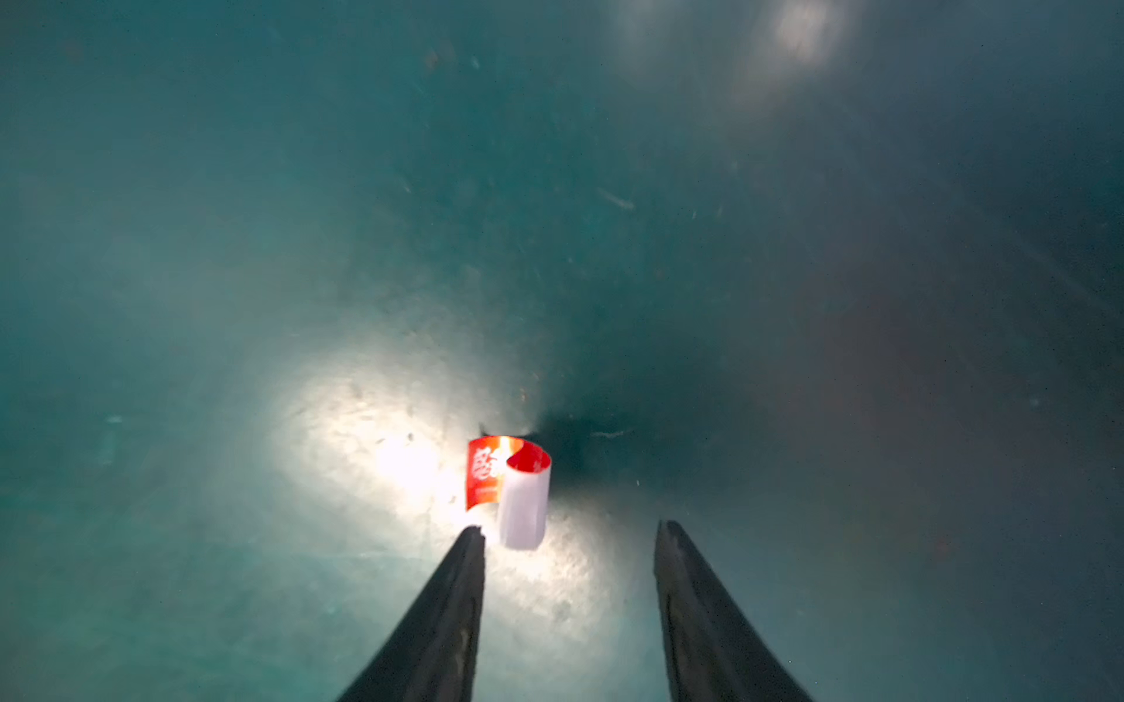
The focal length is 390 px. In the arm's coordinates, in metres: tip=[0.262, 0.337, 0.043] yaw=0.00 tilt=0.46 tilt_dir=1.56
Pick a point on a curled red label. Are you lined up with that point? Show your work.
Curled red label: at (509, 487)
Where the gripper would land: (564, 496)
Offset right in the picture: about -0.016 m
Offset up in the picture: about 0.008 m
Picture right, in the arm's axes = (cos(yaw), sin(yaw)) = (cos(0.00), sin(0.00)) = (1.000, 0.000)
Picture up, in the arm's axes = (-sin(yaw), cos(yaw)) = (0.000, 1.000)
Move = offset right * picture right + offset up * picture up = -0.016 * (1.000, 0.000) + 0.008 * (0.000, 1.000) = (-0.016, 0.008) m
Target = tip + move = (0.262, 0.337) + (-0.016, 0.008) = (0.246, 0.345) m
Distance to move = sqrt((-0.016)^2 + 0.008^2) = 0.018 m
Lined up (within 0.02 m)? 0.018 < 0.02, so yes
